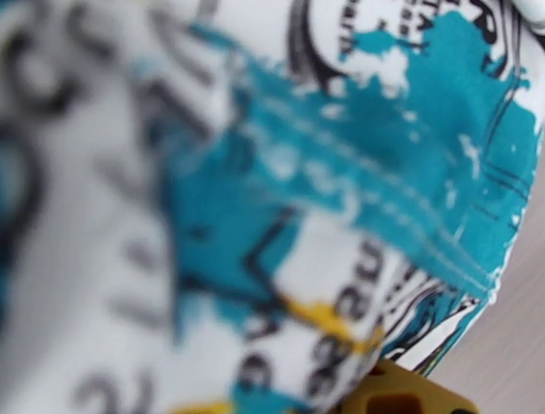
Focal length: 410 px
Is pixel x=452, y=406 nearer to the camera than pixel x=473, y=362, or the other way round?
pixel x=452, y=406

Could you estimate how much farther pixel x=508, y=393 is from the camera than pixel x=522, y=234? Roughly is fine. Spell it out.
twenty-three millimetres

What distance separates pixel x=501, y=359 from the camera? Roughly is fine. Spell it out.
one hundred forty-two millimetres

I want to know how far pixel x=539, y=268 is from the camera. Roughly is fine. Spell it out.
one hundred forty-three millimetres

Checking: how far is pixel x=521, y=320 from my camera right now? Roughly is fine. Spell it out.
one hundred forty-four millimetres

